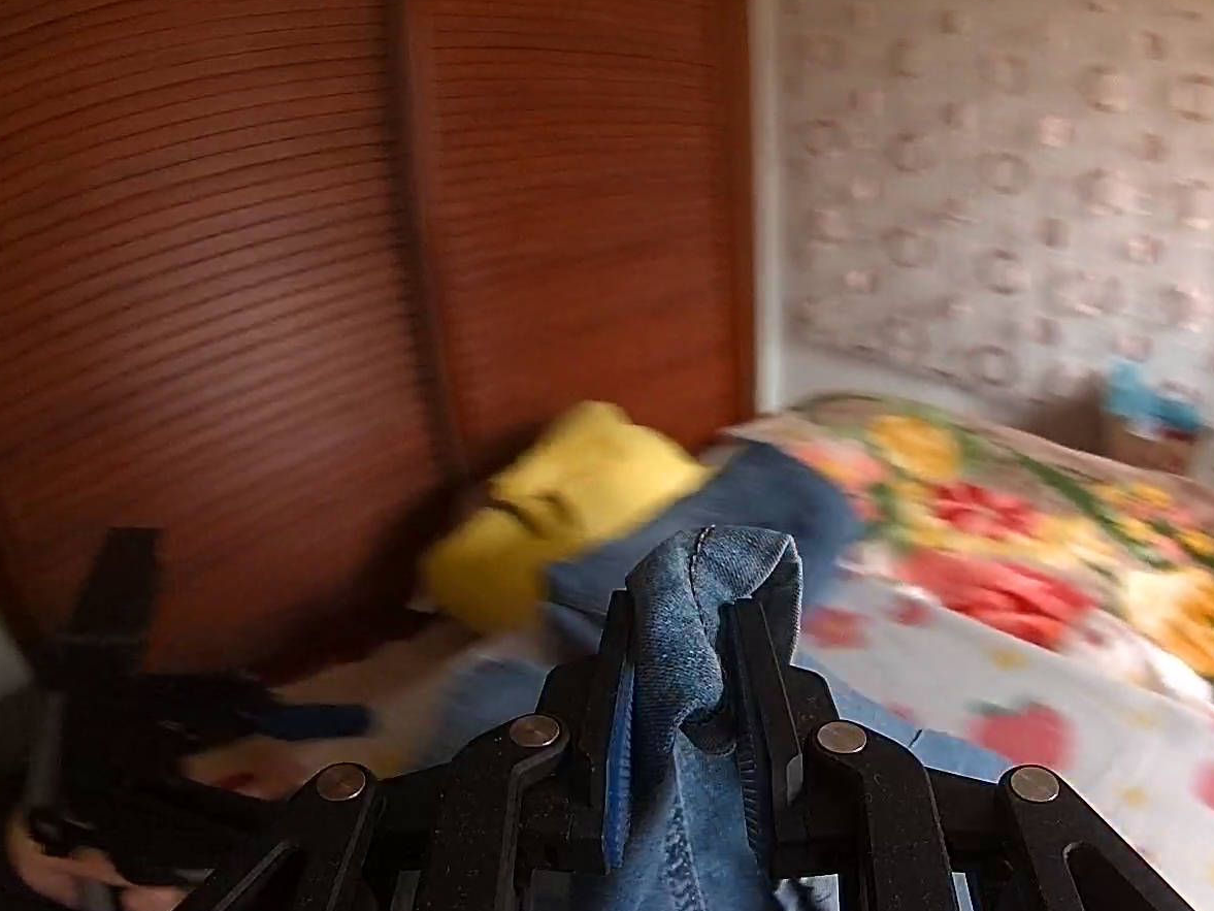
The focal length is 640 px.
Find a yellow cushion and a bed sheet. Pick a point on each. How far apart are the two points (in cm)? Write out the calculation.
Yellow cushion: at (598, 473), depth ≈ 82.1 cm
Bed sheet: at (1154, 584), depth ≈ 86.4 cm
Gap across the image ≈ 95.4 cm
Depth gap = 86.4 − 82.1 = 4.3 cm
Straight-line distance = √(gap across the image² + depth gap²) = √(95.4² + 4.3²) = 95.5 cm
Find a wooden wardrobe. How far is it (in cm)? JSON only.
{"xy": [318, 123], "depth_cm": 64.4}
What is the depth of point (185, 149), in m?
0.516
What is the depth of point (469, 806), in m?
0.061
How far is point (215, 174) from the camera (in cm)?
56.0
